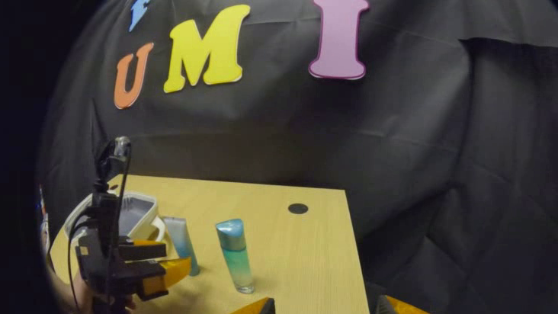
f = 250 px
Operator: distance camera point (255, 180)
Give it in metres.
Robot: 0.892
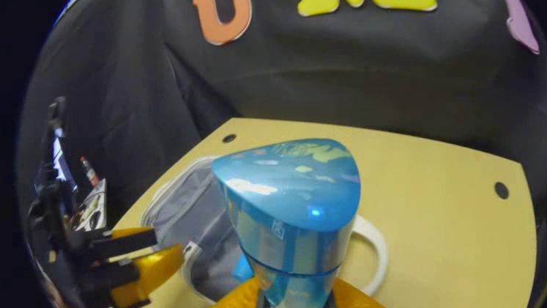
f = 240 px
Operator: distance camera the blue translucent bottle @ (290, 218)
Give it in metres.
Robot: 0.055
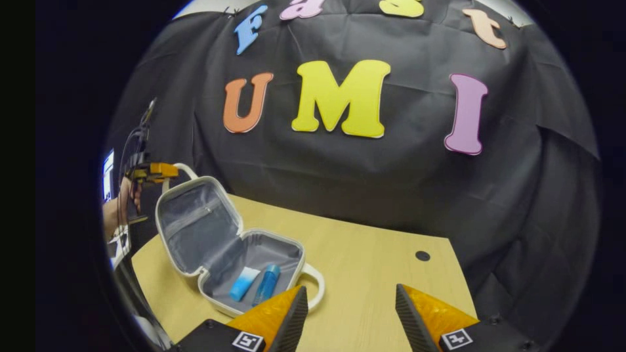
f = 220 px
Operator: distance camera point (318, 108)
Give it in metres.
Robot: 0.815
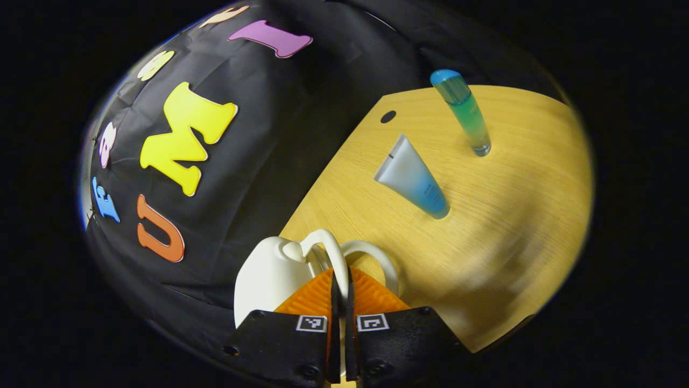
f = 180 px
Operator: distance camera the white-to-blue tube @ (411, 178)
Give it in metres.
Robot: 0.129
